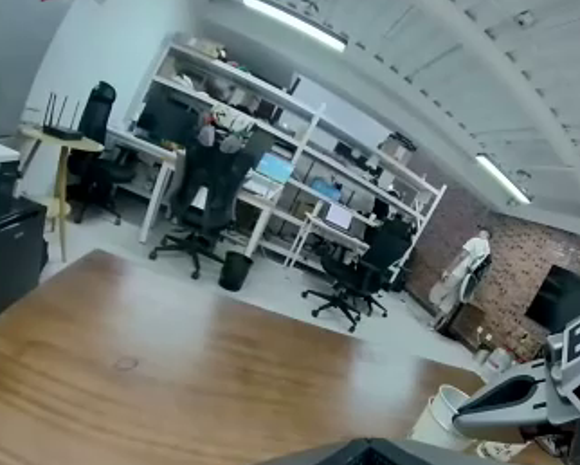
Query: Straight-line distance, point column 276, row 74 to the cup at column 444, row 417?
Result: Approx. 4.82 m
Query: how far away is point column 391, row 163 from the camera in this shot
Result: Approx. 3.27 m
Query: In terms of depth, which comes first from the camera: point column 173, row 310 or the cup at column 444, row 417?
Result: The cup at column 444, row 417
